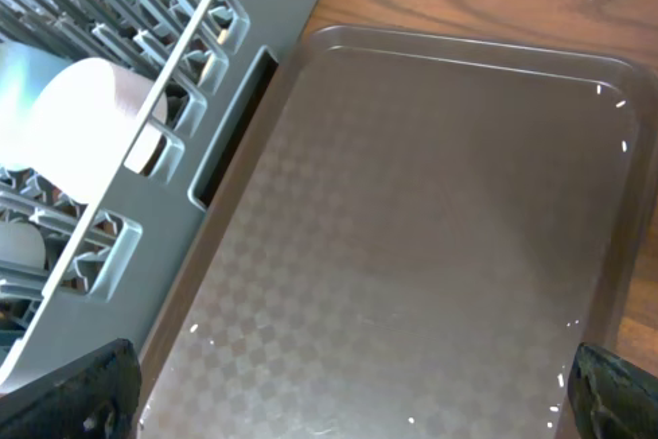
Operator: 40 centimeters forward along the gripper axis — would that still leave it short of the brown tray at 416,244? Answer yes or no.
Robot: No.
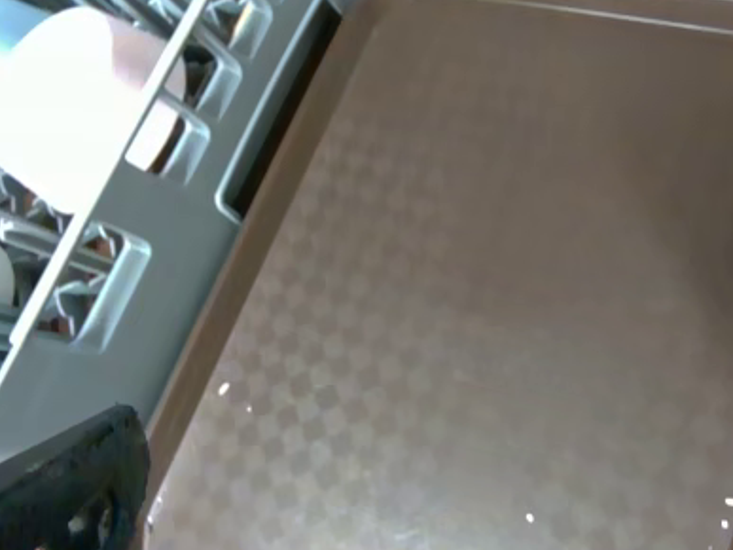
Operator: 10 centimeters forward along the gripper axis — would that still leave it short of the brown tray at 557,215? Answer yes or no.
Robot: Yes.
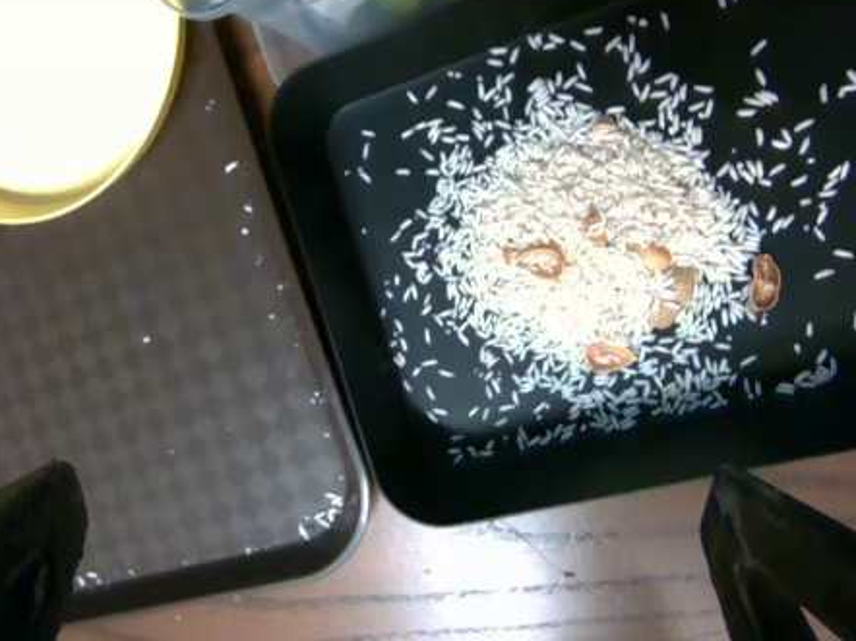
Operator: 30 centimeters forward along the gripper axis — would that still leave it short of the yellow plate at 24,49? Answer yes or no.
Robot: No.
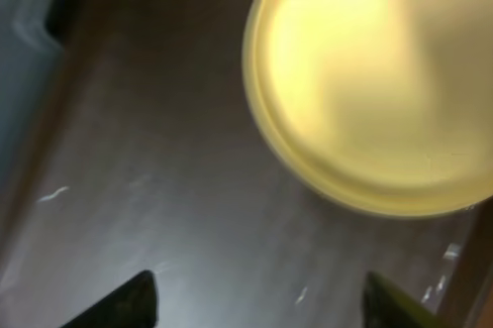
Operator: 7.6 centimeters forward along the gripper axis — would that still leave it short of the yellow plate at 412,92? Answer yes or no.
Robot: Yes.
